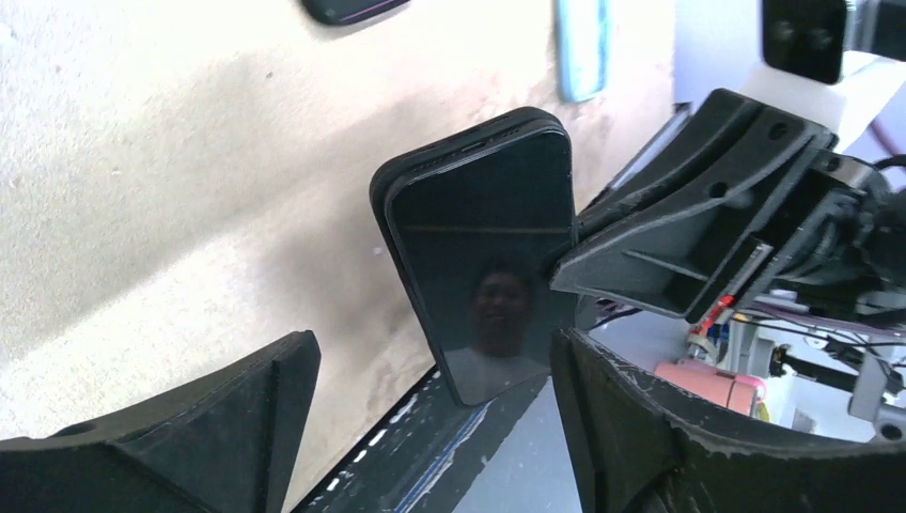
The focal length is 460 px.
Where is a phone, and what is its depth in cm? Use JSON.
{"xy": [473, 207], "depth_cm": 16.4}
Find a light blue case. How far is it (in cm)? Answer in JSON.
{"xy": [577, 26], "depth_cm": 37.9}
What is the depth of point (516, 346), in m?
0.220
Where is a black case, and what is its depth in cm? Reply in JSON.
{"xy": [454, 150], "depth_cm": 15.2}
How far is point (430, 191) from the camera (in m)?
0.153
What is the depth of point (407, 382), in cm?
29.5
